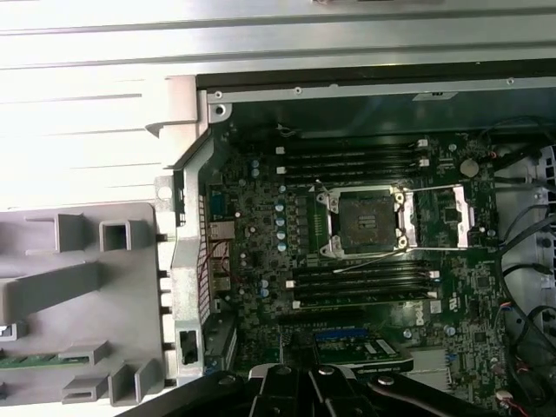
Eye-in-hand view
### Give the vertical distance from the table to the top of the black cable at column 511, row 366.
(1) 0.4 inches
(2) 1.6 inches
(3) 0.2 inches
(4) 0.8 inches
(2) 1.6 inches

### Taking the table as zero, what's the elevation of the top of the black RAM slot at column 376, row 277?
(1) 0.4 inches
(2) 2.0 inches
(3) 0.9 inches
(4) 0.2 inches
(3) 0.9 inches

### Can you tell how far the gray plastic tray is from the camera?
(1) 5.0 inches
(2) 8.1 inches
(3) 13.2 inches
(3) 13.2 inches

